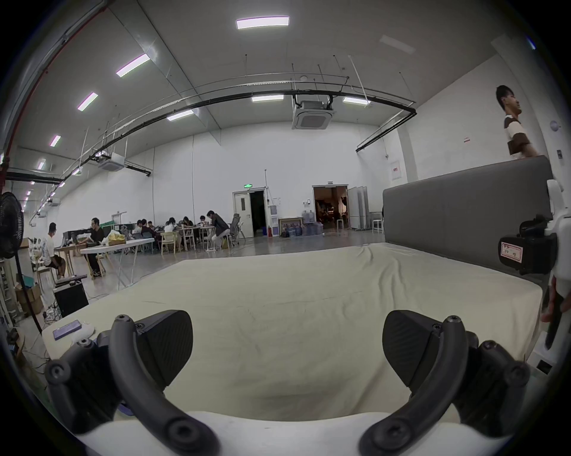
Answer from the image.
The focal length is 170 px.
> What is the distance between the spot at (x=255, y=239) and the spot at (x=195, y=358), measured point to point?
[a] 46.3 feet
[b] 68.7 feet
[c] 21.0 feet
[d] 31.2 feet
[c]
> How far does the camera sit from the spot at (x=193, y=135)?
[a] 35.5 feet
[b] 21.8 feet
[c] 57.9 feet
[b]
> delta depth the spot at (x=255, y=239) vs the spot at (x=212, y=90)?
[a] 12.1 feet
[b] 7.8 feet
[a]
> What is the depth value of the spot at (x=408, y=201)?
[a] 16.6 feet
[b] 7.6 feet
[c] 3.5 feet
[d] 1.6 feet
[c]
